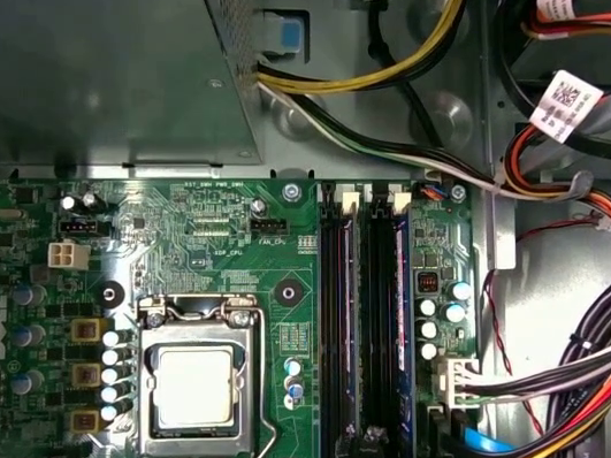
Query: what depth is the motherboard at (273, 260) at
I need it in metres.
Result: Approximately 0.196 m.
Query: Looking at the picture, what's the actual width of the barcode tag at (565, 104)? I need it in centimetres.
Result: Approximately 1.3 cm.
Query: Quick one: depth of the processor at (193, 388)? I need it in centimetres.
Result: Approximately 18.5 cm.
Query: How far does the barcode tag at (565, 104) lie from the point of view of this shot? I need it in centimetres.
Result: Approximately 12.8 cm.
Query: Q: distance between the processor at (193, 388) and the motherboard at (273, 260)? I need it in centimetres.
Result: Approximately 6.2 cm.
